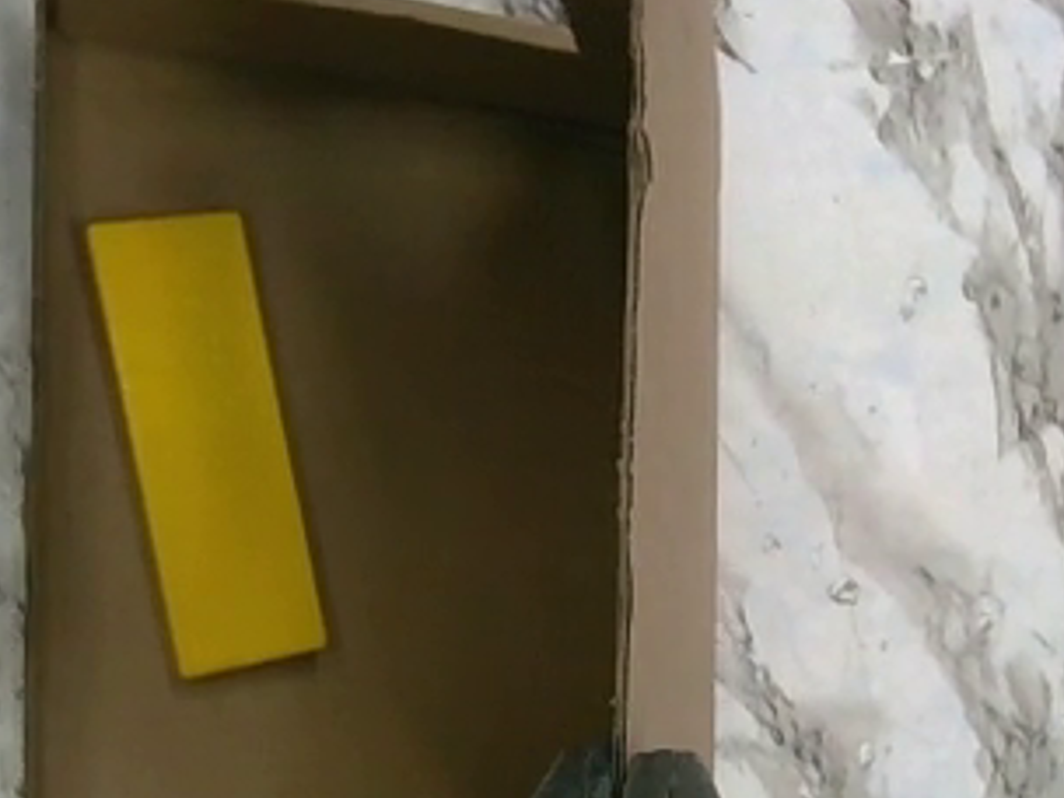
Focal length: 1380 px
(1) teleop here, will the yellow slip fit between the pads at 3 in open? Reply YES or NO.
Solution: YES
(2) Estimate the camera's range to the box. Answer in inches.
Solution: 11.5 in
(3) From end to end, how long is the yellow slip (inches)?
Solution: 3.5 in
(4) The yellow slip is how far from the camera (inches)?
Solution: 10.6 in
